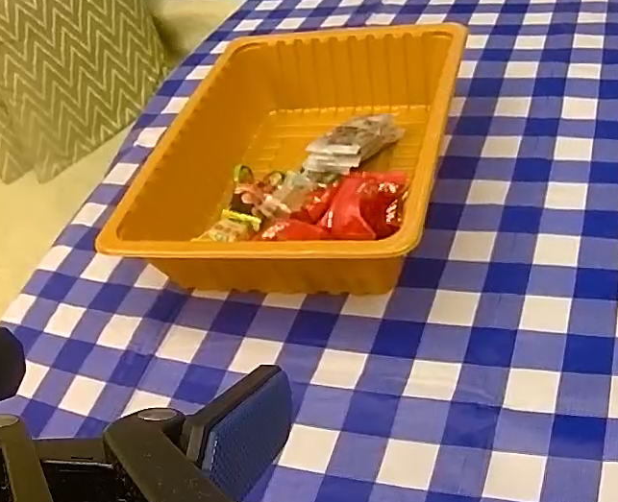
Find the depth of pixel (422,299). (Unit: m) Format: JSON
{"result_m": 0.44}
I'd like to know the distance between pixel (261,102) and pixel (206,59). (Unit: m) Format: JSON
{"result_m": 0.16}
Pixel (206,59) vs pixel (261,102), which is nearer the lens? Format: JSON
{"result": "pixel (261,102)"}
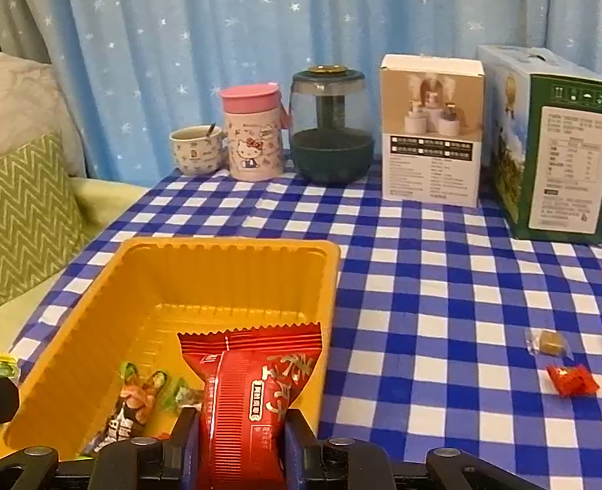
Find the depth of pixel (200,247). (Unit: m) Format: JSON
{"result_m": 0.45}
I'd like to know the distance between pixel (541,309) and pixel (487,395). (Unit: m) Format: JSON
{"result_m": 0.13}
Pixel (339,195) vs pixel (487,395), which is nearer the lens? Format: JSON
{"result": "pixel (487,395)"}
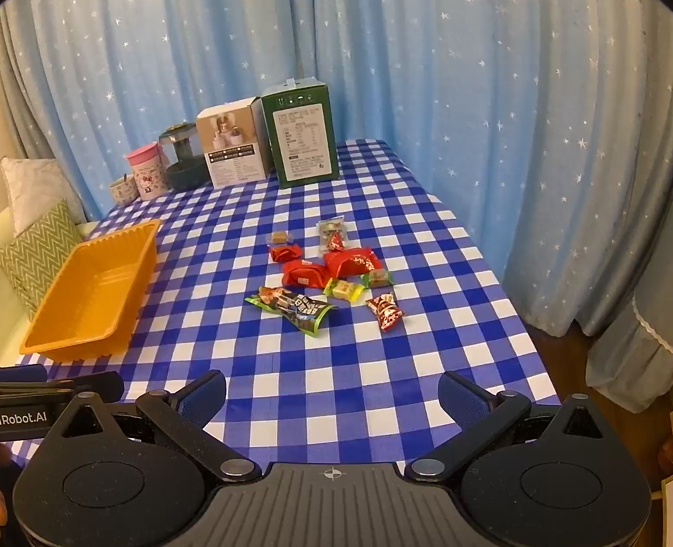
Find the depth of pixel (365,113). (Unit: m) Format: JSON
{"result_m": 0.85}
I'd like to know the distance between pixel (175,247) and pixel (310,312). (Unit: m) Format: JSON
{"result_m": 0.33}
Pixel (370,53) vs pixel (504,368), which is nearer the lens? Format: JSON
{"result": "pixel (504,368)"}
